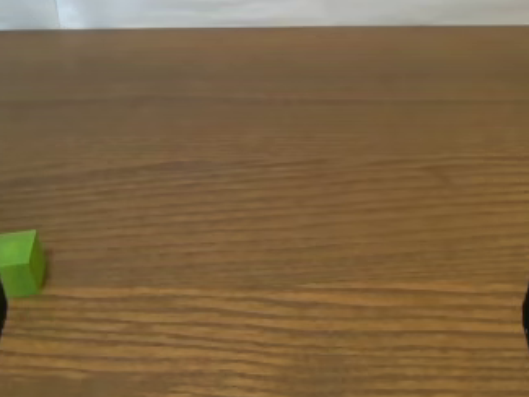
What advance is still needed to bring the fingertips level with the small green cube (inches)? Roughly is fine. Answer in a sentence.
Measured along the approach axis, the fingertips are short of the small green cube by 5 inches.
Right or left: which way to slide the gripper toward the small green cube? Answer in a sentence.
Relative to the gripper, the small green cube is on the left.
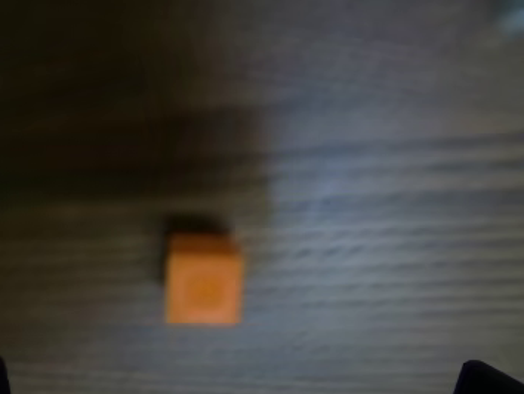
What advance is still needed to bring the fingertips level with the small orange cube (inches)? Roughly is fine. Answer in a sentence.
Measured along the approach axis, the fingertips are short of the small orange cube by 3 inches.
Right or left: which way to slide the gripper toward the small orange cube? Answer in a sentence.
Relative to the gripper, the small orange cube is on the left.
